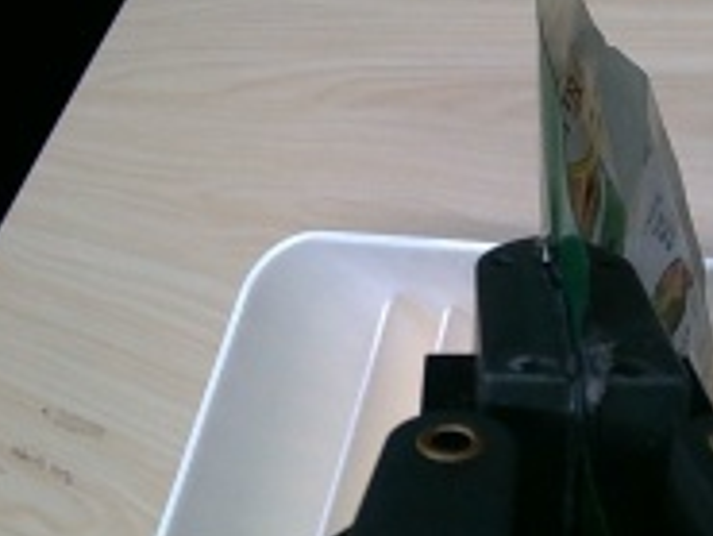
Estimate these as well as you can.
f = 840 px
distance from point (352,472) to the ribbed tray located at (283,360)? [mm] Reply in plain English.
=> roughly 45 millimeters
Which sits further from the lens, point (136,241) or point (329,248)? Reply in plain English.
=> Point (136,241) sits farther back.
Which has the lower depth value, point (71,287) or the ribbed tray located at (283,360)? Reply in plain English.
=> The ribbed tray located at (283,360), it seems.
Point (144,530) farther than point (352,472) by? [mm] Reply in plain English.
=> Just about 113 millimeters.
